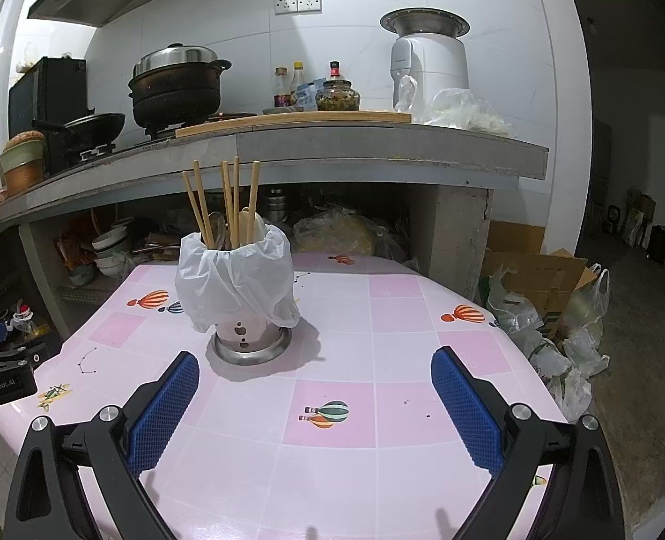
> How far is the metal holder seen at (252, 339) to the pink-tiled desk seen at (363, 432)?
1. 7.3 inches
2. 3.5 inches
1.
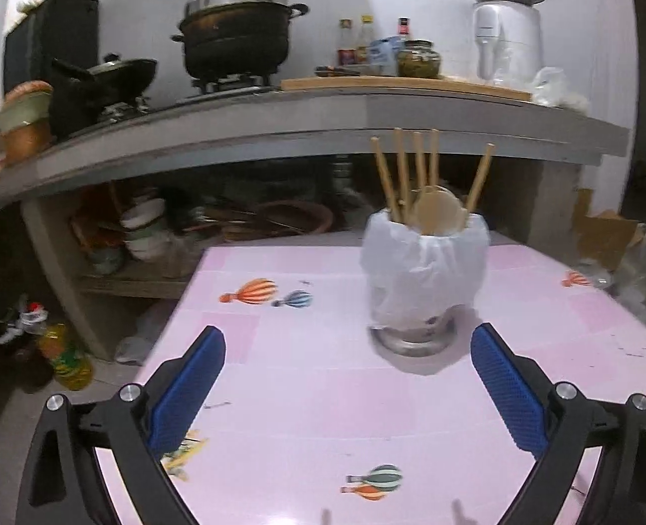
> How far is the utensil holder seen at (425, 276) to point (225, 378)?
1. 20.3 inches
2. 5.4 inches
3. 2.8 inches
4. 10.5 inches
4.
